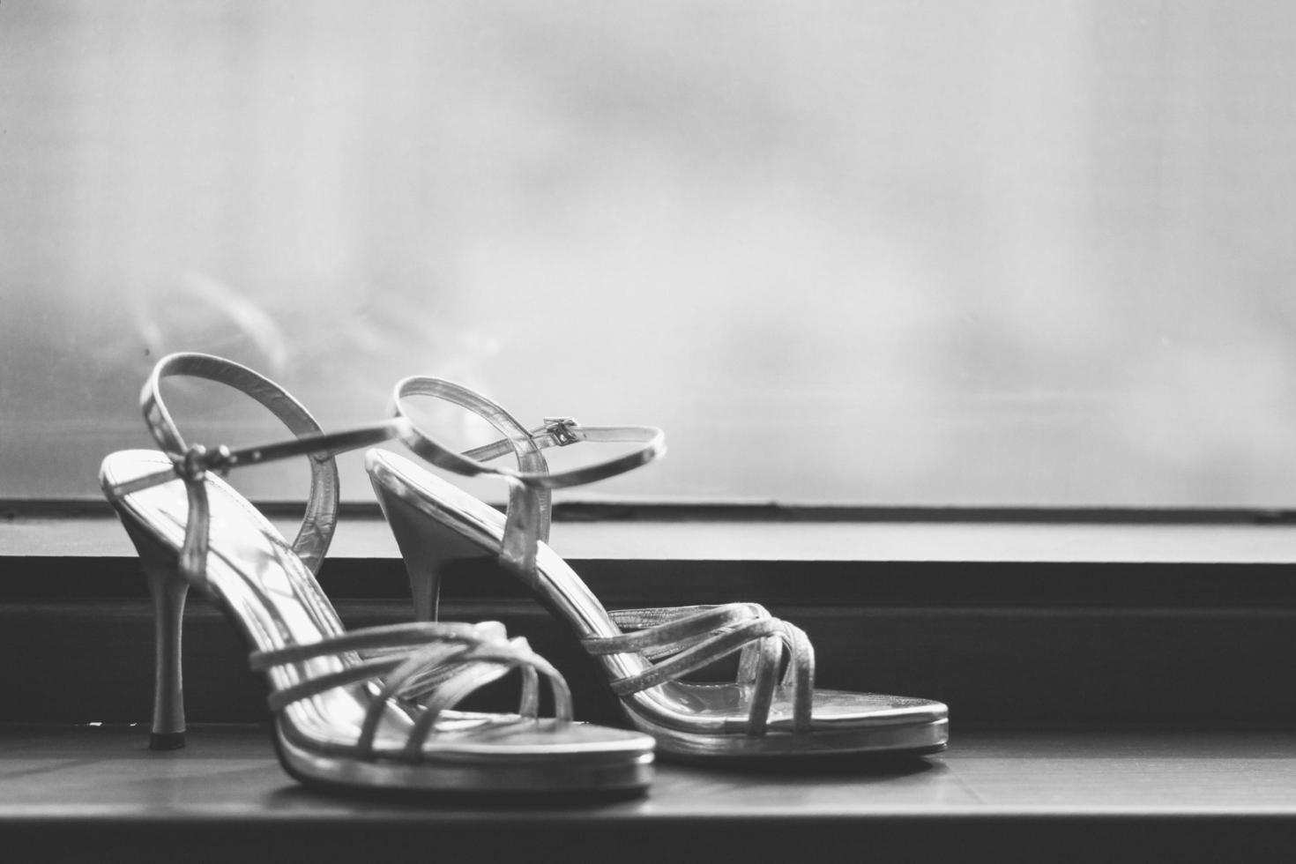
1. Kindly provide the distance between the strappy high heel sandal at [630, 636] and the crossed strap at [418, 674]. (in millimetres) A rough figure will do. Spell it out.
Ninety-six millimetres.
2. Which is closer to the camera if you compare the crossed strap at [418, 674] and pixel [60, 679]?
The crossed strap at [418, 674].
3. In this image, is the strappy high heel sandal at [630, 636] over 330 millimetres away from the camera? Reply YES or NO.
YES.
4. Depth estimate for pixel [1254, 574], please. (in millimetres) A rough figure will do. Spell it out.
Six hundred ninety-four millimetres.
